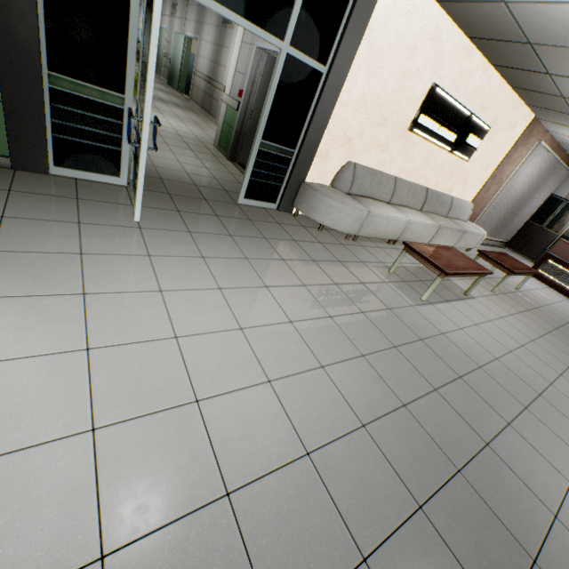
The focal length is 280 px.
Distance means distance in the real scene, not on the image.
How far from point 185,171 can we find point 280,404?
4.27 meters

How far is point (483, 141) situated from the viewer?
643 cm

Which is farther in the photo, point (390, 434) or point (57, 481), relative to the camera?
point (390, 434)

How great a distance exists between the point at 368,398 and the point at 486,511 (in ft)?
2.98

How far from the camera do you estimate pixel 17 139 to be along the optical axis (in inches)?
110

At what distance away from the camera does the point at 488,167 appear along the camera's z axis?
7.23 m

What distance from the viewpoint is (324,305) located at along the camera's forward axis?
2.98m

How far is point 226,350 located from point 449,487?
1.68 meters

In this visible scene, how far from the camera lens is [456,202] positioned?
7.15 m

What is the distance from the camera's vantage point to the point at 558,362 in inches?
158

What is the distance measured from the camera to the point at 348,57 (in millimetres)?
3777

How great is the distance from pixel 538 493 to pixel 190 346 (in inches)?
105

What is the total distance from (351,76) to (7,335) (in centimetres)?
472

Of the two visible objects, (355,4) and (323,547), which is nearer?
(323,547)

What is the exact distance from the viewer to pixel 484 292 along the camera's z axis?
543cm

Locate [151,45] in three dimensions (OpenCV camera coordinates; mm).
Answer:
(-1013, -1819, 2168)

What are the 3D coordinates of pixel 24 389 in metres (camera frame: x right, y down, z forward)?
(-1.26, 0.51, 1.38)

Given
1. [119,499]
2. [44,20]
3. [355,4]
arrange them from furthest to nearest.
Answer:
[355,4], [44,20], [119,499]

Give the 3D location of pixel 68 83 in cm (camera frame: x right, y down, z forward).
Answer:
(-208, -195, 275)

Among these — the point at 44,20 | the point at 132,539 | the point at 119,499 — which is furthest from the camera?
the point at 44,20

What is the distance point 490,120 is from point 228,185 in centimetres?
578

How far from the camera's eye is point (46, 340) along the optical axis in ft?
5.31

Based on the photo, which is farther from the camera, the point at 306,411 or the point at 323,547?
the point at 306,411
